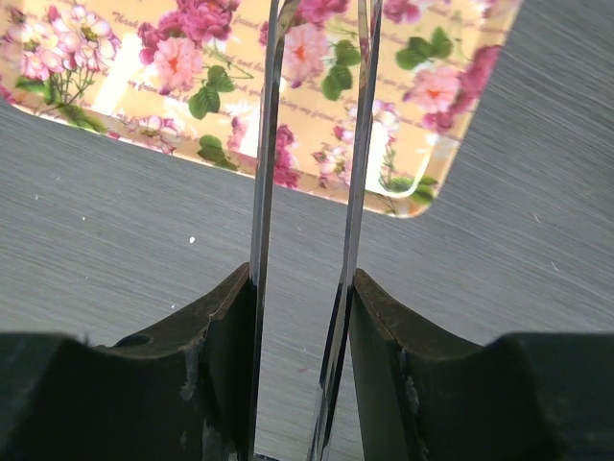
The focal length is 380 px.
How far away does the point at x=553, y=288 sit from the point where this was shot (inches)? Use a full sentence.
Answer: The point at x=553, y=288 has a depth from the camera of 12.2 in.
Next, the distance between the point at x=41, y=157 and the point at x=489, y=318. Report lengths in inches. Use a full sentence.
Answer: distance from the point at x=41, y=157 to the point at x=489, y=318 is roughly 14.5 in
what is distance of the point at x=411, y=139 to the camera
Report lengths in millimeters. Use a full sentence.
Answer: The range from the camera to the point at x=411, y=139 is 259 mm.
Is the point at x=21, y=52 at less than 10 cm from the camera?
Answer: Nope.
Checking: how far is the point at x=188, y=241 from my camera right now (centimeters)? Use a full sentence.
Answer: Seen from the camera, the point at x=188, y=241 lies at a depth of 28.5 cm.
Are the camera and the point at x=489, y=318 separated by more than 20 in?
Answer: Nope.
